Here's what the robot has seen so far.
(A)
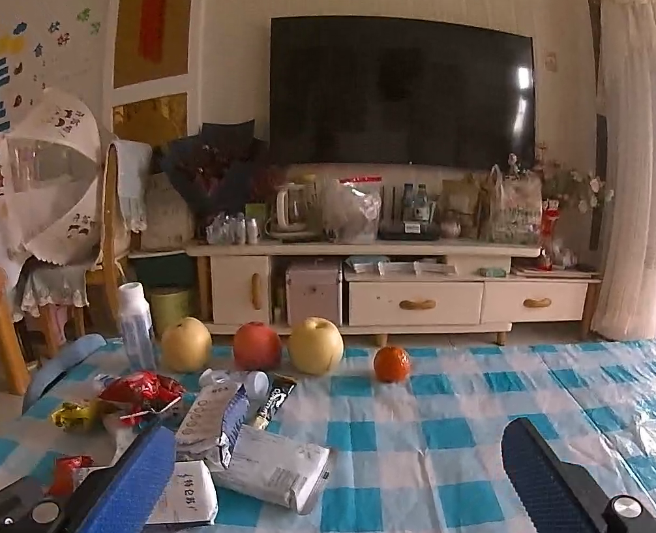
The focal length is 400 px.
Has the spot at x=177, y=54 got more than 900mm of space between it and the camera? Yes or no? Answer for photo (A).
Yes.
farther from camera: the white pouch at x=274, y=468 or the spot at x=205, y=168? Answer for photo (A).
spot at x=205, y=168
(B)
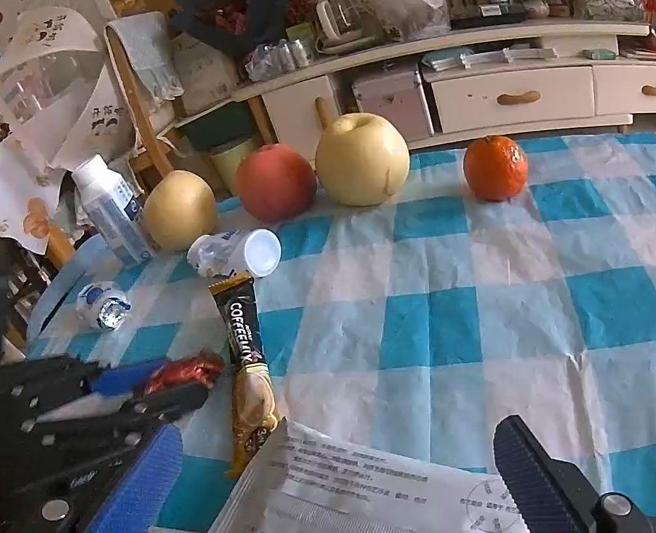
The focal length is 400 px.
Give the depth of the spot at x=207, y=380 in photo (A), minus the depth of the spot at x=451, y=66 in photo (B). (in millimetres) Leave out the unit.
-636
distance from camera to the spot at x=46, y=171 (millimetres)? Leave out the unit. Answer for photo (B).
1079
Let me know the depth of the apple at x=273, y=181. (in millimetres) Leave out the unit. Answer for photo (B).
349
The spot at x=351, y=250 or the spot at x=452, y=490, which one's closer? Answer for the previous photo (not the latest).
spot at x=452, y=490
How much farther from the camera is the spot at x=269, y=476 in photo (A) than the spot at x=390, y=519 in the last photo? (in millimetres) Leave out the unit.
205
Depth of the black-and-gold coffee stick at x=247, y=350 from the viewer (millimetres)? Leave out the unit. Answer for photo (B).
232
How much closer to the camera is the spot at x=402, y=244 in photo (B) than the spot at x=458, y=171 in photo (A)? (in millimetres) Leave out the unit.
1458
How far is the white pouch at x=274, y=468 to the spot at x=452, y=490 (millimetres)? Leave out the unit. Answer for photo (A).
173
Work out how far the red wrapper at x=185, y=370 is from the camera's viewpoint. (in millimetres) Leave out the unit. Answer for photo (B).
224
